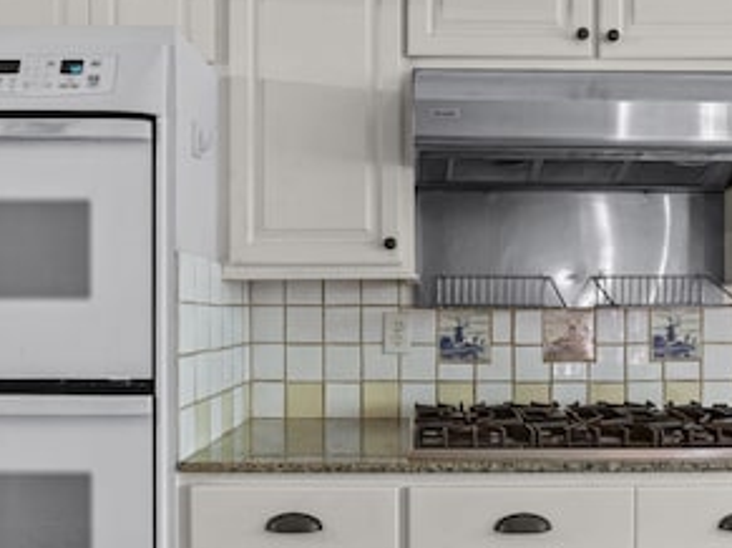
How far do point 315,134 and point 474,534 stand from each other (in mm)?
1038

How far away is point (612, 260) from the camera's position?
3.00 meters

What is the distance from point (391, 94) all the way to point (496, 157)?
311 millimetres

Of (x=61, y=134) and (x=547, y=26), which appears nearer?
(x=61, y=134)

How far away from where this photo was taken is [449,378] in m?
3.08

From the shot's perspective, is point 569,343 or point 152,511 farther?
point 569,343

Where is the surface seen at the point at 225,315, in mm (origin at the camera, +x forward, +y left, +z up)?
(2796, 355, -107)

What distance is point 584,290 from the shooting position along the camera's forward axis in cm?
301

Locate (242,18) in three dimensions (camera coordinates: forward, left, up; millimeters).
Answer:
(2687, 295, 614)

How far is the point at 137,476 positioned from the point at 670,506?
43.7 inches

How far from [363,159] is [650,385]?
1.08m

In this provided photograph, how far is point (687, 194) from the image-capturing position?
299 cm

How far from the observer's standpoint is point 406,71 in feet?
8.77

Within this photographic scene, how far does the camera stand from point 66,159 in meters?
2.24

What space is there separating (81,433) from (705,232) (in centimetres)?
175

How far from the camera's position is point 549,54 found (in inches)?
105

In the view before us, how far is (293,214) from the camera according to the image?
269cm

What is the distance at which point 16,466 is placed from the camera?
2.24 meters

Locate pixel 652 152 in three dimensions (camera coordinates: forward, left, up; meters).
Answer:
(2.48, -0.66, 0.28)

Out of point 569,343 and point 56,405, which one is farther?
point 569,343

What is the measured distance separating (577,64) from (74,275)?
129 centimetres
